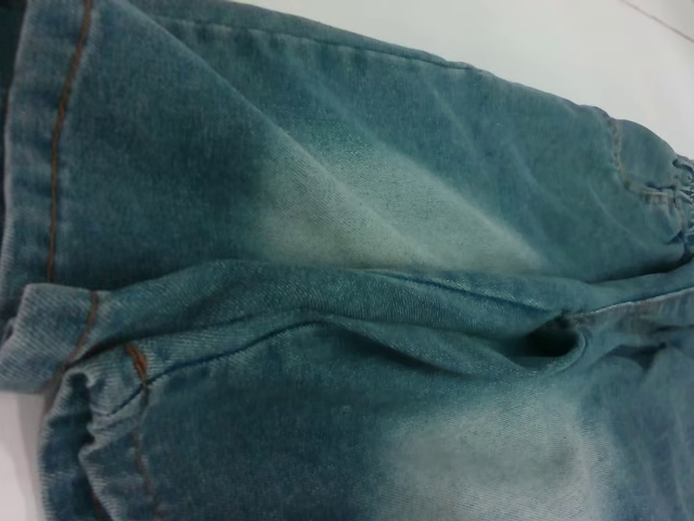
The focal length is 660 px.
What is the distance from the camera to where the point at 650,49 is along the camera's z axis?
0.632m

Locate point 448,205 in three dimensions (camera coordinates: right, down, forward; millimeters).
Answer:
(53, -29, 324)

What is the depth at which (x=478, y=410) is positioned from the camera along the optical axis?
0.279 metres

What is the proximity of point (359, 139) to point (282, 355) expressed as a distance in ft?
0.413

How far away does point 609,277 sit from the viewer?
40.5cm

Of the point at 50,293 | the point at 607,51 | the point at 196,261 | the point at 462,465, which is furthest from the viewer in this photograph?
the point at 607,51

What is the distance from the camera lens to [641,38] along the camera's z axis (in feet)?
2.057

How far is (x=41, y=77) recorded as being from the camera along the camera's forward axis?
0.194 metres

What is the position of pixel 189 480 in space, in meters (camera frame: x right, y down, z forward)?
(-0.043, 0.062, 0.189)

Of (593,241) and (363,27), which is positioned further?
(593,241)

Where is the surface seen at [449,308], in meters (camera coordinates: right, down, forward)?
(0.042, 0.017, 0.254)

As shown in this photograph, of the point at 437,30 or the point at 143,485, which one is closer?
the point at 143,485

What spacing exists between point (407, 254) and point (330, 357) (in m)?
0.076

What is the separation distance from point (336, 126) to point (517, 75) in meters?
0.190

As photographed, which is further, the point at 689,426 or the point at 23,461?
the point at 689,426

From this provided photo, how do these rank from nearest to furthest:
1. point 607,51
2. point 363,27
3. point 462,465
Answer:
point 462,465 < point 363,27 < point 607,51

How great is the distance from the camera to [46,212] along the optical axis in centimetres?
19.1

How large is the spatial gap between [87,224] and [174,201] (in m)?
0.030

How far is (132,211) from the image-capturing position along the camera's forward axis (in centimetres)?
20.8

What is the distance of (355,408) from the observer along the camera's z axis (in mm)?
234

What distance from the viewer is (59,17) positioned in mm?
191

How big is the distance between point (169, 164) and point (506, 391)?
0.555 ft

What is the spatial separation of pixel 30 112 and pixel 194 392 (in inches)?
3.72
